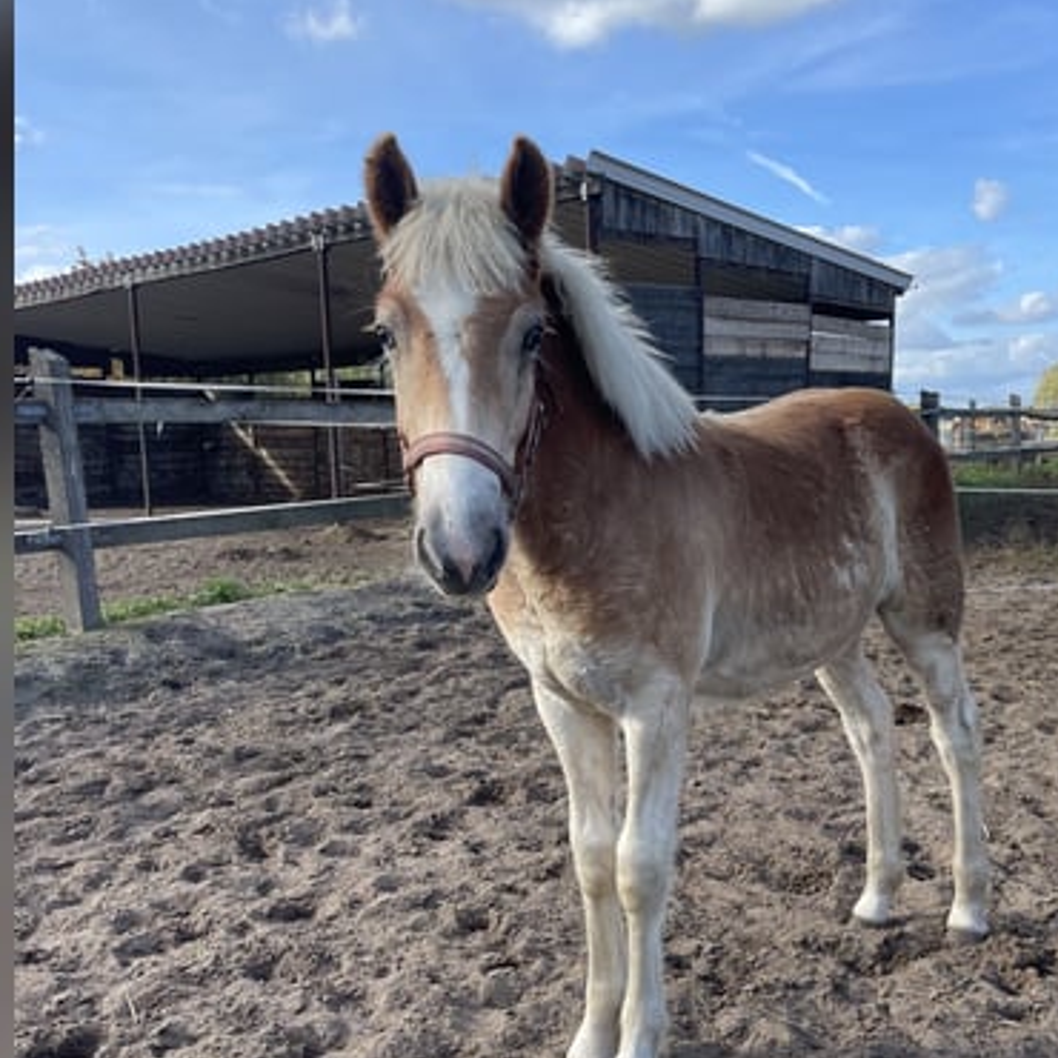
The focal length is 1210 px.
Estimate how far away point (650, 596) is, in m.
1.628
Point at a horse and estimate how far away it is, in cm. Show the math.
Position in the image: (656, 556)
Edge pixels: (390, 135), (853, 916)
Span in the image = sqrt((853 - 390)^2 + (916 - 135)^2) = 908 px
Actual span: about 125.0 cm
Depth = focal length * actual span / span in the image = 1210 * 125.0 / 908 = 166.6 cm
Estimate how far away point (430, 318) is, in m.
1.436
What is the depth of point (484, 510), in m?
1.387
